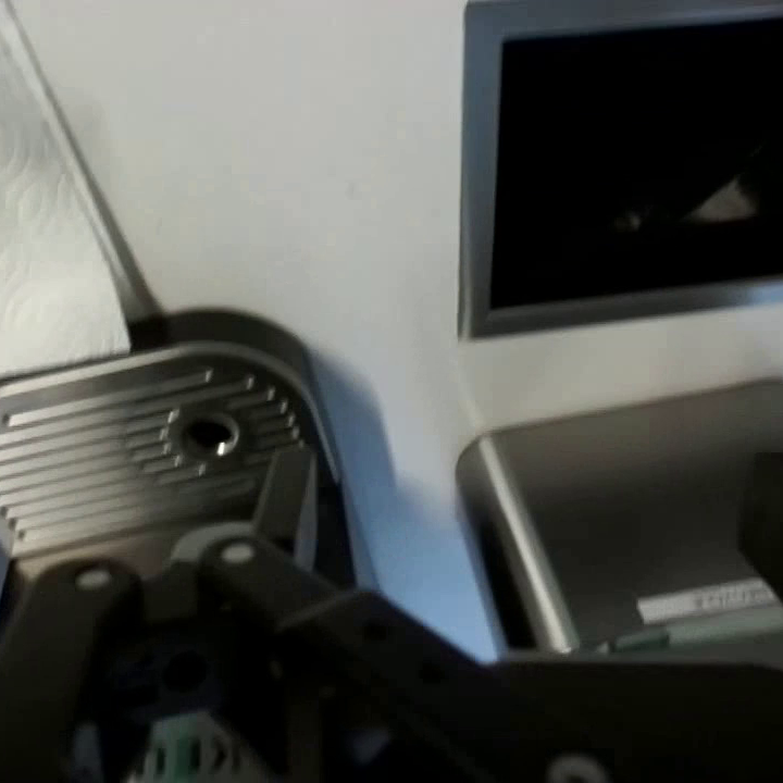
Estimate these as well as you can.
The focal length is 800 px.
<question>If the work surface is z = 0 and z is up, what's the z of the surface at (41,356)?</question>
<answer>2.4cm</answer>
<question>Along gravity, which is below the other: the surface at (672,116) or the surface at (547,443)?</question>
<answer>the surface at (672,116)</answer>
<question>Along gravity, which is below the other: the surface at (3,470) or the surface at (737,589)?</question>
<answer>the surface at (3,470)</answer>
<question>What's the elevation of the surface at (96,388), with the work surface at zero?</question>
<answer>4.1cm</answer>
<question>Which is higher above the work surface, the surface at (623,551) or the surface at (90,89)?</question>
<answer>the surface at (623,551)</answer>
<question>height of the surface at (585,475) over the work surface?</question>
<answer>5.6cm</answer>
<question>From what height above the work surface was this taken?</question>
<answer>36.8cm</answer>
